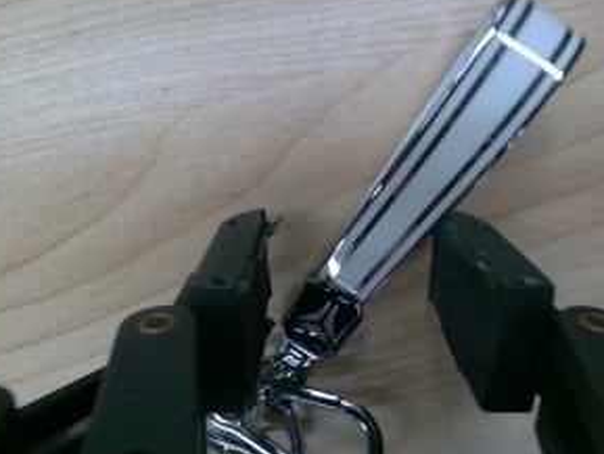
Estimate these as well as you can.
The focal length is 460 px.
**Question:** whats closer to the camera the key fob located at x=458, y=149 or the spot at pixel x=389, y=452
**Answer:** Should be the key fob located at x=458, y=149.

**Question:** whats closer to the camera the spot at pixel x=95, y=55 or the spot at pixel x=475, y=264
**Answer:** Should be the spot at pixel x=475, y=264.

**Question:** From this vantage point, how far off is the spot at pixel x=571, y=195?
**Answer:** The spot at pixel x=571, y=195 sits about 4.3 in away.

